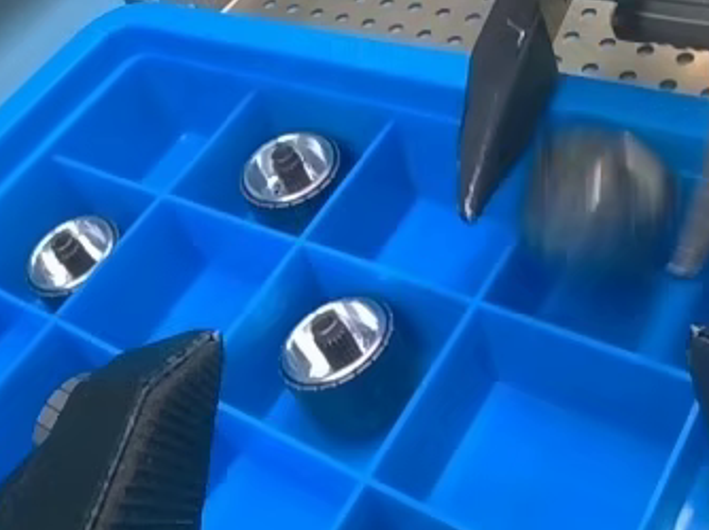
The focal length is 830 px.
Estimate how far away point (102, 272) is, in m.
0.255
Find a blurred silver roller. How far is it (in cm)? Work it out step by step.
Position in the image: (595, 189)
Endpoints: (525, 192), (671, 215)
Size in pixels = √((671 − 525)² + (215 − 192)²) = 148 px
Real size ≈ 3.6 cm
Distance = focal length × real size / size in pixels = 830 × 3.6 / 148 = 20.2 cm
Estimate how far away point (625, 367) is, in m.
0.190
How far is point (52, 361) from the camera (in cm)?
24.7
